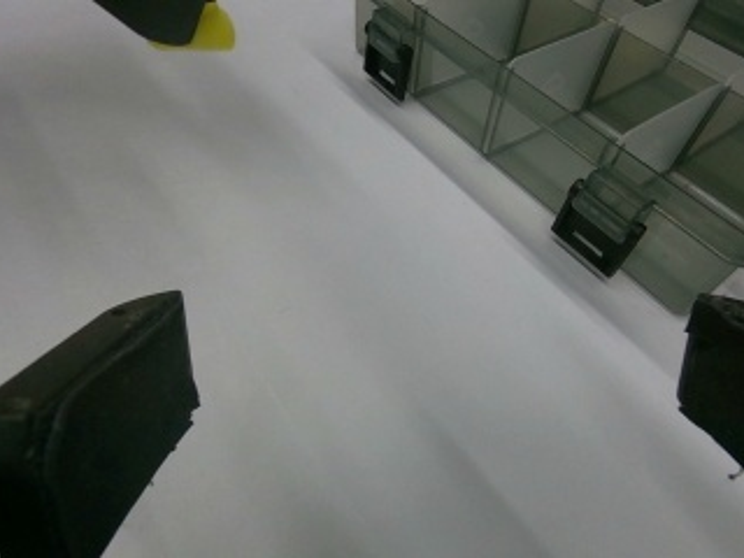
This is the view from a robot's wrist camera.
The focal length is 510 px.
Someone faces the lens and wants the yellow plug located at (217,29). Starting from the latch located at (601,229), which way should they reach, their left or right?
right
Using the usual image convention with the origin at the top-left corner, which has a smaller row index: the latch located at (601,229) or the yellow plug located at (217,29)?
the yellow plug
Scanning the photo from the right edge inward, does the yellow plug located at (217,29) show up earlier than the latch located at (601,229)?
no
Calling sorted(objects, key=lambda o: o.y) on pixel coordinates with y pointing down, which is first, the latch located at (601,229) or the yellow plug located at (217,29)?
the yellow plug
